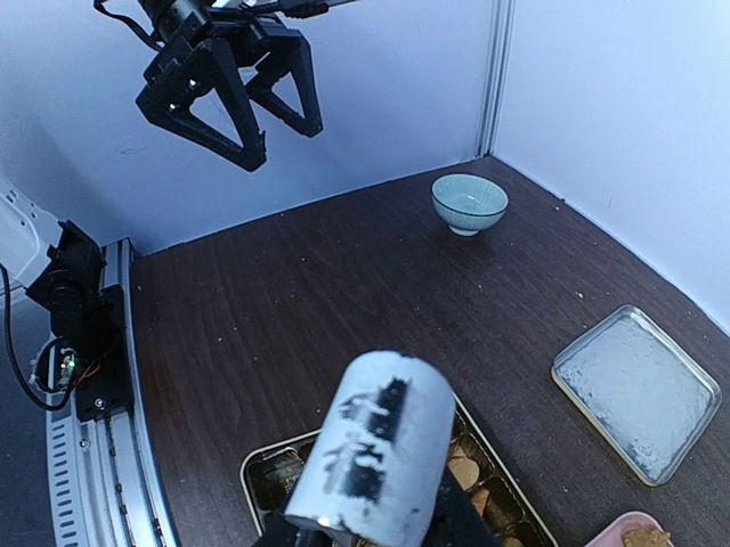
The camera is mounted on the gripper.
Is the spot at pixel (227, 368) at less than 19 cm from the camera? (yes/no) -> no
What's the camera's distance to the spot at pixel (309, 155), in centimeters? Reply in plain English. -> In camera coordinates, the spot at pixel (309, 155) has a depth of 61.9 cm.
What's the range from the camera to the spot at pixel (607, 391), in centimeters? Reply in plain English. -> In this image, the depth of the spot at pixel (607, 391) is roughly 35.1 cm.
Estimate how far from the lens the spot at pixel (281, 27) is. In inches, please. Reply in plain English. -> The spot at pixel (281, 27) has a depth from the camera of 9.5 in.
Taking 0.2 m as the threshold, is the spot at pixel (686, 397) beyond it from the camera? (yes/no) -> yes
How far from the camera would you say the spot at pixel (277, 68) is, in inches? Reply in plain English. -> The camera is separated from the spot at pixel (277, 68) by 10.7 in.
